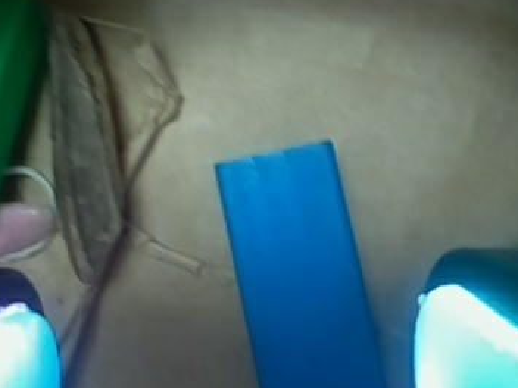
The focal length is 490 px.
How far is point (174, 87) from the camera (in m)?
0.136
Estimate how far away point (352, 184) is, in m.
0.127
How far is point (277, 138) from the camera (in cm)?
13.1
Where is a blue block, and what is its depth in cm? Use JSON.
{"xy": [302, 290], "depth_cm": 11.3}
